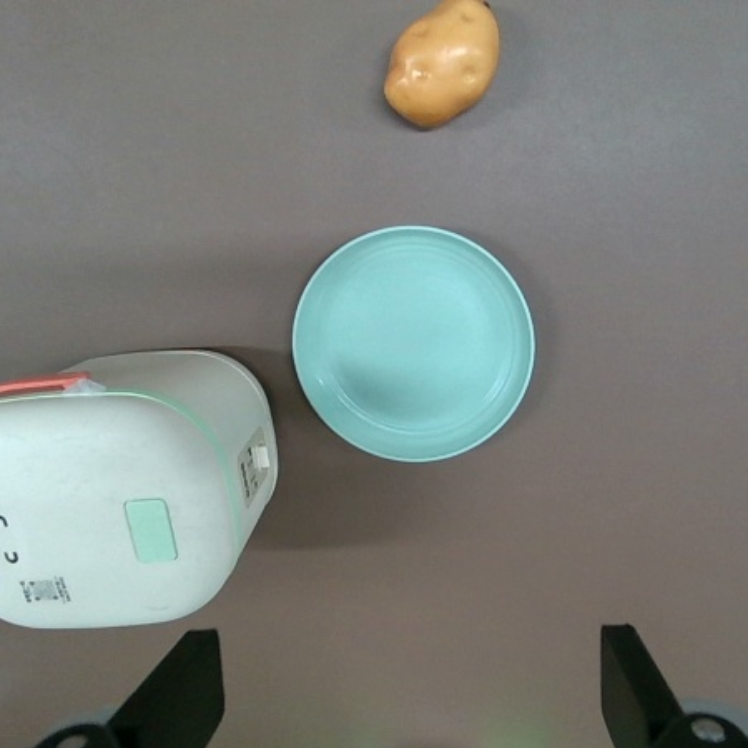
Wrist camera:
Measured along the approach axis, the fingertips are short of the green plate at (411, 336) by 40.0 cm.
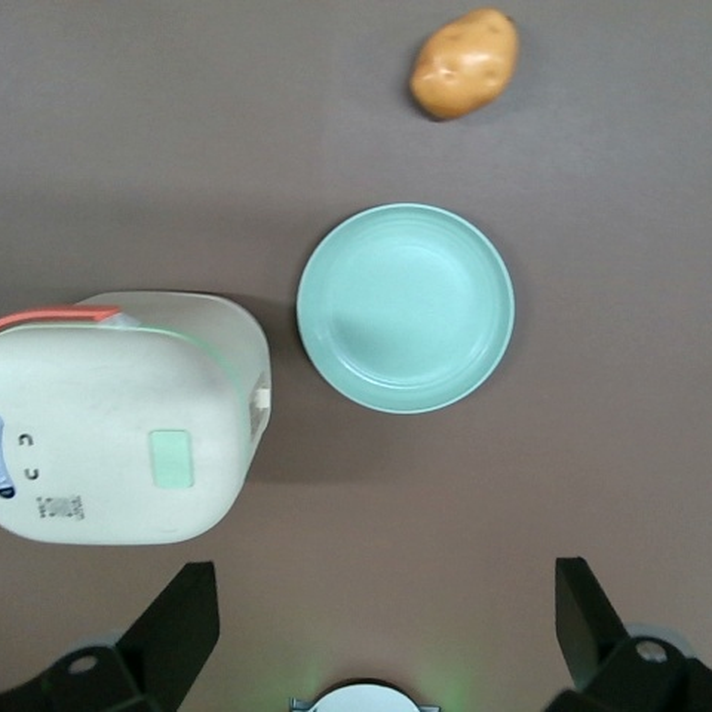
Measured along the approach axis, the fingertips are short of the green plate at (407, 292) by 39.9 cm.
